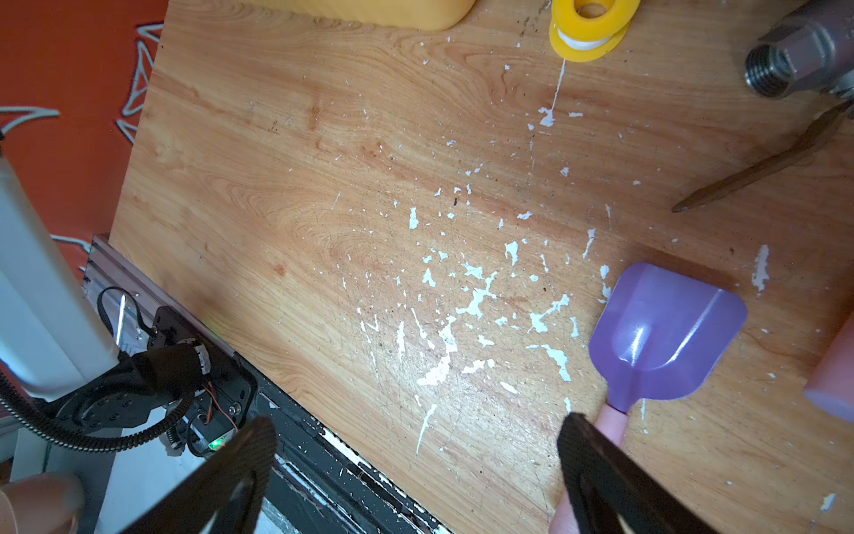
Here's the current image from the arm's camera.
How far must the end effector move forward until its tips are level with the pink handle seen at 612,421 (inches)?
3.3 inches
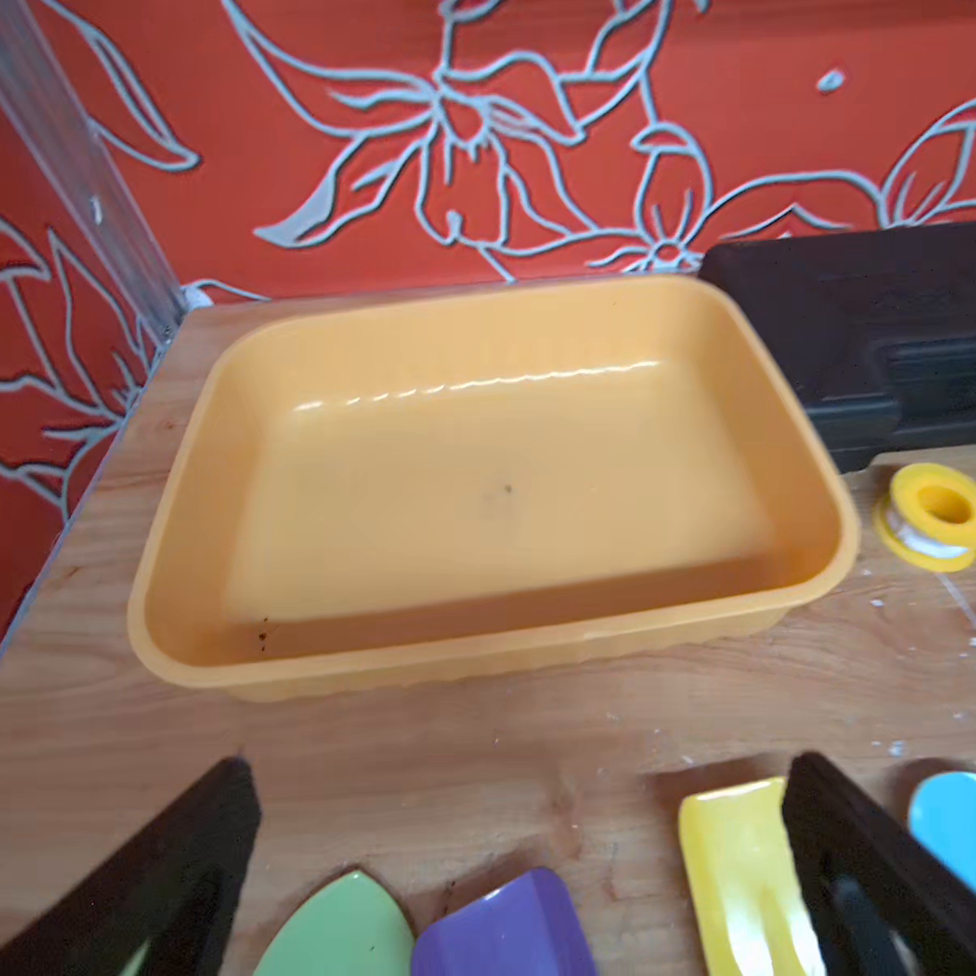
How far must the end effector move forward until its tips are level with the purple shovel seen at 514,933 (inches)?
2.2 inches
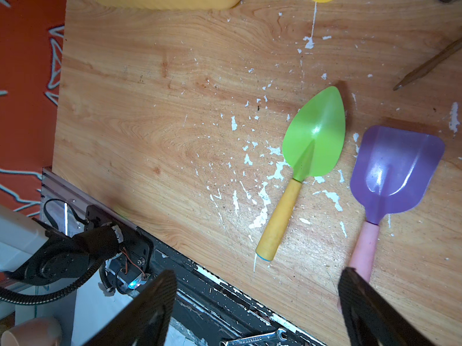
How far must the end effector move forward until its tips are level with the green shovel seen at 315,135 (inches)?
7.0 inches
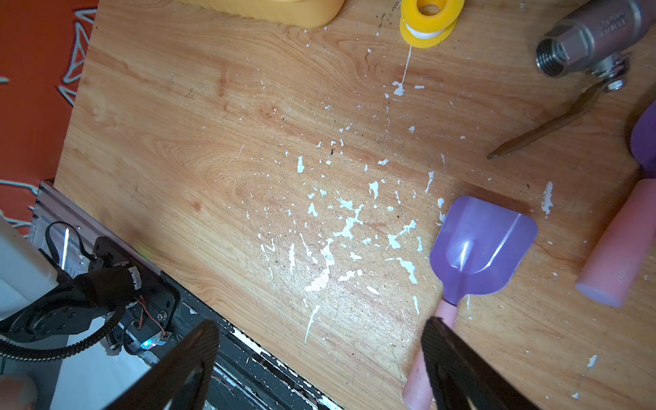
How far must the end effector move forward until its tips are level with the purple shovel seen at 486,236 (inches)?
4.9 inches
